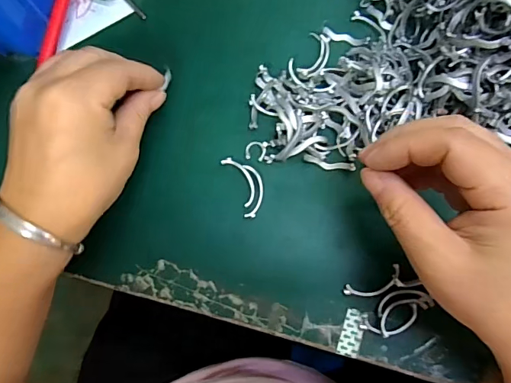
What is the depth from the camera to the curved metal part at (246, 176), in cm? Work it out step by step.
Edges: (227, 157), (252, 203)
Actual size across the view ≈ 3.4 cm
Size in the image = √((252 − 227)² + (203 − 157)²) = 52 px
Focal length ≈ 420 px
Distance = focal length × actual size / size in the image = 420 × 3.4 / 52 = 27.5 cm
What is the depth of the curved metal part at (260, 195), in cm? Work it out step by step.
Edges: (251, 166), (251, 218)
Actual size across the view ≈ 3.4 cm
Size in the image = 218 − 166 = 52 px
Distance = focal length × actual size / size in the image = 420 × 3.4 / 52 = 27.5 cm
